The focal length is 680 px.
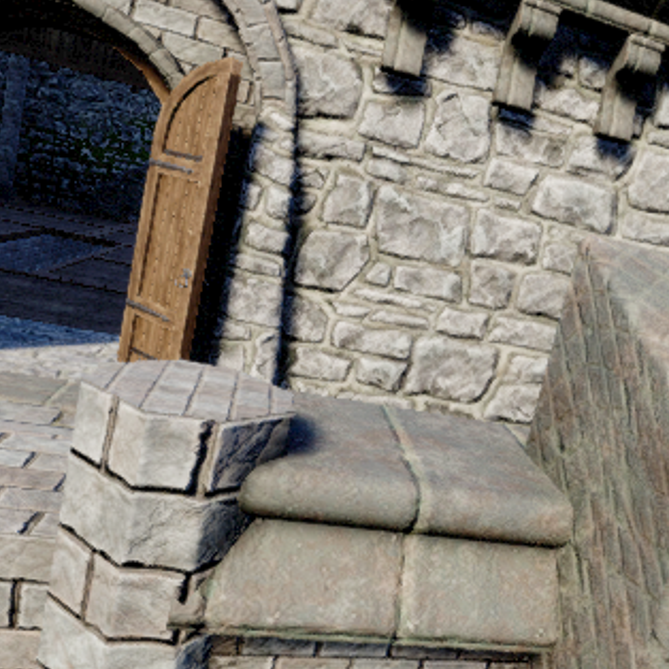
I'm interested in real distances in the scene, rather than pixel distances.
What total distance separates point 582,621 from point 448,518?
1.86 ft

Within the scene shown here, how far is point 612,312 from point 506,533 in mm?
892

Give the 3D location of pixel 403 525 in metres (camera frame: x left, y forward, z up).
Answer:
(-0.25, 2.32, -0.65)

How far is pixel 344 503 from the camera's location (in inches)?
89.8

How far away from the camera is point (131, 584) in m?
2.19

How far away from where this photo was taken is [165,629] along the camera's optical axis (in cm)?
222

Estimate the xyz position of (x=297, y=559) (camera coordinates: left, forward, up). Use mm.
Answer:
(106, 2305, -743)

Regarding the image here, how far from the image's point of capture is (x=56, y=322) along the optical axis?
8182 mm

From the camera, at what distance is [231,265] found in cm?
577

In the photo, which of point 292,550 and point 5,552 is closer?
point 292,550

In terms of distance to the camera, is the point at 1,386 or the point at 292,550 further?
the point at 1,386

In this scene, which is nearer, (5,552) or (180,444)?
(180,444)

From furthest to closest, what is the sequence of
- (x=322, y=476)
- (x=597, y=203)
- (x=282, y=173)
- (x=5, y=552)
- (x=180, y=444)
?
(x=597, y=203) > (x=282, y=173) > (x=5, y=552) > (x=322, y=476) > (x=180, y=444)

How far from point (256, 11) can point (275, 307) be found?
7.51 ft

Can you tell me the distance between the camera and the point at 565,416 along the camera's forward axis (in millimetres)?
2583

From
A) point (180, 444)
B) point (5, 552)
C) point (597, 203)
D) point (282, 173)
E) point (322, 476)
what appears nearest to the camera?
point (180, 444)

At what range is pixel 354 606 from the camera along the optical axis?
7.44ft

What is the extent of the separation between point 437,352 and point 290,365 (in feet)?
4.35

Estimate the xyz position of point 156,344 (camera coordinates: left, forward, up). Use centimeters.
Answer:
(135, 577, -8)

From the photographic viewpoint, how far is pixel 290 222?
5813 millimetres

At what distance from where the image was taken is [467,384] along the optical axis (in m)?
6.32

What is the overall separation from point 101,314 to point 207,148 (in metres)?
4.35

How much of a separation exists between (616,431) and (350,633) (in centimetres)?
111
